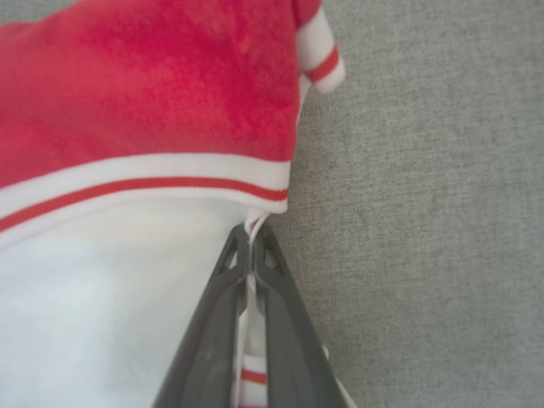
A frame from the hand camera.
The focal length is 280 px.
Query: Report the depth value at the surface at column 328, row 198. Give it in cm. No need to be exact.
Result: The surface at column 328, row 198 appears at a camera distance of 9 cm.
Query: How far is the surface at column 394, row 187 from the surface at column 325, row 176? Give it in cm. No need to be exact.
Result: The distance from the surface at column 394, row 187 to the surface at column 325, row 176 is 2 cm.
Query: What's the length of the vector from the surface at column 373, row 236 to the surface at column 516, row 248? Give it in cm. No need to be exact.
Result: In the real scene, the surface at column 373, row 236 and the surface at column 516, row 248 are separated by 5 cm, point to point.
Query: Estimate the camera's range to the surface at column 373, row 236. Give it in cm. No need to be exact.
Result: Seen from the camera, the surface at column 373, row 236 lies at a depth of 9 cm.
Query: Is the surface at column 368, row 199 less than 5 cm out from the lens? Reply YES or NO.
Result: NO
